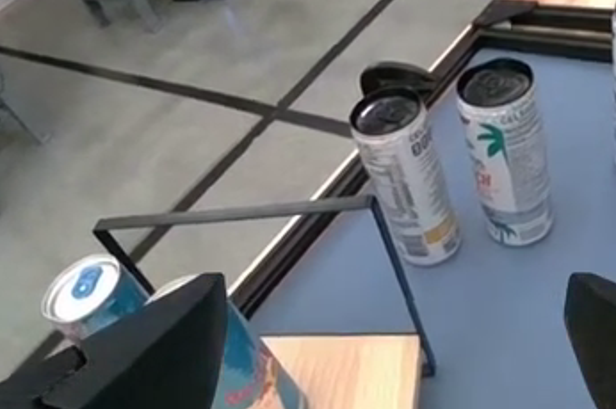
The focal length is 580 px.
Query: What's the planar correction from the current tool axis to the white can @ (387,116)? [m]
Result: 0.020 metres right, then 0.031 metres down
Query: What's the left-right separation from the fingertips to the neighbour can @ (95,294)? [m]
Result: 0.160 metres left
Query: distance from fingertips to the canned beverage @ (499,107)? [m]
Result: 0.304 metres
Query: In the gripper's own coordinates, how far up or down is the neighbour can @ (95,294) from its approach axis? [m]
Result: 0.116 metres down
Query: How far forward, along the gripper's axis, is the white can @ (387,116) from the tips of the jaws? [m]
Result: 0.320 metres
